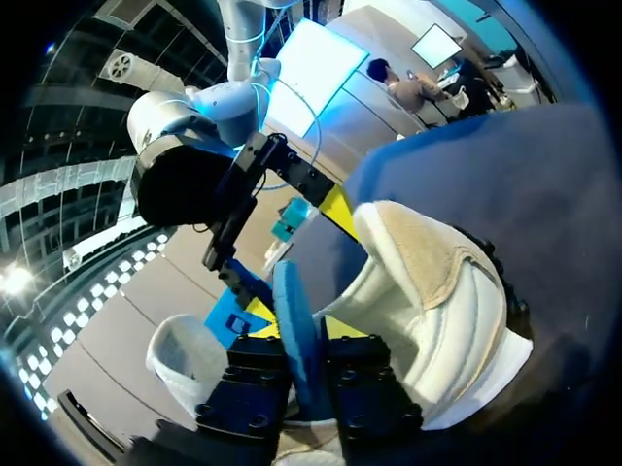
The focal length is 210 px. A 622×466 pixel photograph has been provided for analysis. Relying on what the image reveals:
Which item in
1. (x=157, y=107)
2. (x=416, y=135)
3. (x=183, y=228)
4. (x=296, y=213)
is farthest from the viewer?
(x=183, y=228)

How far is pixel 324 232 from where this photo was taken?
64.0cm

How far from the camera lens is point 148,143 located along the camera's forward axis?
0.150m

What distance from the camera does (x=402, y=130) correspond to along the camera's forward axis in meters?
1.652

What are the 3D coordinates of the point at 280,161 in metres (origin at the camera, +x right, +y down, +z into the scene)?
(-0.021, -0.056, 0.143)

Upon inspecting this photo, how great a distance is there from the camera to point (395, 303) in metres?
0.101

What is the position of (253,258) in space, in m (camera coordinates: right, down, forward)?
(-0.740, 0.274, 2.630)

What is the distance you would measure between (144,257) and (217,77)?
5.251 m

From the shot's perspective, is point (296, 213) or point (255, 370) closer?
point (255, 370)

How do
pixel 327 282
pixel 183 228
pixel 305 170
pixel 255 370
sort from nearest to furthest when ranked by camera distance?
pixel 255 370 → pixel 305 170 → pixel 327 282 → pixel 183 228

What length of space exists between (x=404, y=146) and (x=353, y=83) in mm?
1521

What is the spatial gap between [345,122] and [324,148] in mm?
349

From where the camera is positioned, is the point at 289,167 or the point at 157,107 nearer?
the point at 289,167

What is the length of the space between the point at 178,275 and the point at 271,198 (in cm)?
147.0

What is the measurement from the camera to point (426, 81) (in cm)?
111.3

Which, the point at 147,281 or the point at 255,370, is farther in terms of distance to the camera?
the point at 147,281

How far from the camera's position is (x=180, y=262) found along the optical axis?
2.170m

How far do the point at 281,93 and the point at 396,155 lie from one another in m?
1.574

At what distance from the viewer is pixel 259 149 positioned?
13.6cm

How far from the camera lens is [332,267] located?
39.6cm

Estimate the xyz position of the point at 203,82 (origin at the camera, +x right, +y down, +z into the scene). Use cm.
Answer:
(-267.2, -394.3, 354.7)

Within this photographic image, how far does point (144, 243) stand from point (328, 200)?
6699 mm

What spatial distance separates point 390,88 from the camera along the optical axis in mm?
1269
